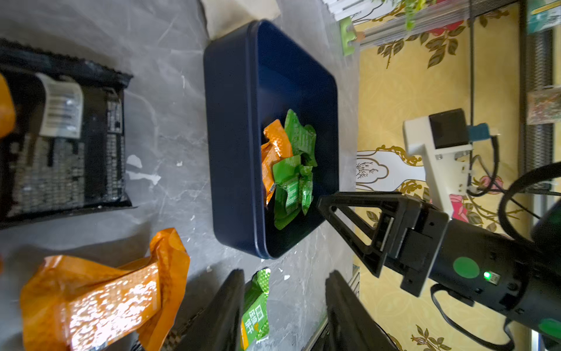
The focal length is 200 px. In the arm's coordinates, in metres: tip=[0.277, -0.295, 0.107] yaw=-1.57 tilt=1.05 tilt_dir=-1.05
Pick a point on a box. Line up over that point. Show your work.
Box: at (231, 121)
Where the gripper would land: (171, 238)
Gap right in the image ≈ 0.034 m
Gap up in the image ≈ 0.087 m
Image right, in the arm's axes = (cos(yaw), sin(yaw)) = (cos(-1.57), sin(-1.57)) = (0.001, -1.000)
Image up, in the arm's axes = (-sin(yaw), cos(yaw)) = (1.000, 0.001)
Move = gap right · image right + gap up · image up = 0.034 · (0.001, -1.000) + 0.087 · (1.000, 0.001) = (0.087, -0.034) m
Target = tip + move = (0.277, -0.295) + (0.087, -0.034) = (0.364, -0.329) m
Length of the move = √(0.087² + (-0.034)²) = 0.093 m
Lined up before the move (within 0.02 m)? 0.093 ≥ 0.02, so no
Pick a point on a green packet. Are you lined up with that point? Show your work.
Green packet: at (256, 306)
Where the gripper would land: (171, 238)
Gap right in the image ≈ 0.080 m
Gap up in the image ≈ -0.090 m
Image right, in the arm's axes = (cos(yaw), sin(yaw)) = (cos(-1.57), sin(-1.57)) = (0.001, -1.000)
Image up, in the arm's axes = (-sin(yaw), cos(yaw)) = (1.000, 0.001)
Move = gap right · image right + gap up · image up = 0.080 · (0.001, -1.000) + (-0.090) · (1.000, 0.001) = (-0.090, -0.080) m
Target = tip + move = (0.277, -0.295) + (-0.090, -0.080) = (0.187, -0.375) m
Length of the move = √((-0.090)² + (-0.080)²) = 0.120 m
Lined up (within 0.02 m)? 0.120 ≥ 0.02, so no
